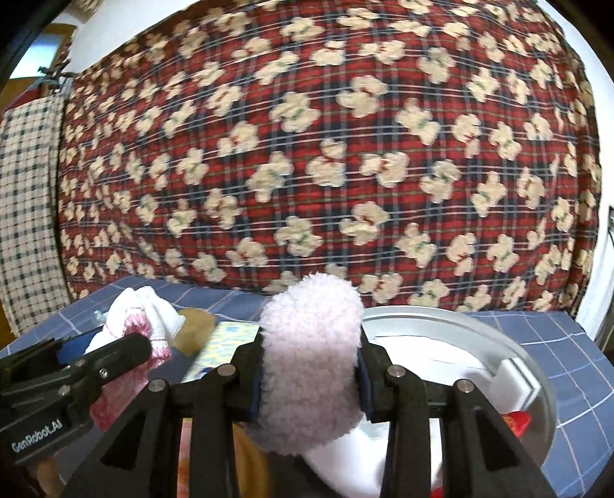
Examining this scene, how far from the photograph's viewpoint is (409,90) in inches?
11.38

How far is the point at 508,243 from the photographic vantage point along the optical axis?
0.324 meters

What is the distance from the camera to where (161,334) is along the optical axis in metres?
0.116

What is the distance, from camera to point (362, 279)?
0.408 m

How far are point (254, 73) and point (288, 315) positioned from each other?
428 mm

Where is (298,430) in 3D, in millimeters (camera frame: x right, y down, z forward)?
(-3, 67, 69)

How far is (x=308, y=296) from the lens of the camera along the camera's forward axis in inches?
4.09

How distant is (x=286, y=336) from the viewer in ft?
0.292

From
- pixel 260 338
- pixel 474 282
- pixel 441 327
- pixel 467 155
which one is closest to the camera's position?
pixel 260 338

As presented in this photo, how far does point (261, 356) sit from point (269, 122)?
360 millimetres

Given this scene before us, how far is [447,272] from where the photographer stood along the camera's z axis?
374 millimetres

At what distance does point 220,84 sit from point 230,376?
1.557 feet

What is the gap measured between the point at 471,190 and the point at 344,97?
0.851ft

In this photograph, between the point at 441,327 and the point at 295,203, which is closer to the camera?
the point at 441,327

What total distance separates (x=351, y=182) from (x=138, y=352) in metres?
0.344

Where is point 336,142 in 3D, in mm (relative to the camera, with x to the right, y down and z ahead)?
(44, -165, 337)

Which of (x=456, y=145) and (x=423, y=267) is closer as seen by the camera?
(x=456, y=145)

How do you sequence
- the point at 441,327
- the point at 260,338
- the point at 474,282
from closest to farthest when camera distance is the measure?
1. the point at 260,338
2. the point at 441,327
3. the point at 474,282

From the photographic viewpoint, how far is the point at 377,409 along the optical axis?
0.196 feet

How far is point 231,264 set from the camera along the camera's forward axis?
1.440 ft

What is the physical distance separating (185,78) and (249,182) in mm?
314

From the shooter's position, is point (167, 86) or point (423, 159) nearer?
point (423, 159)

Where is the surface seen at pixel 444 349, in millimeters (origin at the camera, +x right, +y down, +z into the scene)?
(186, 133, 261)
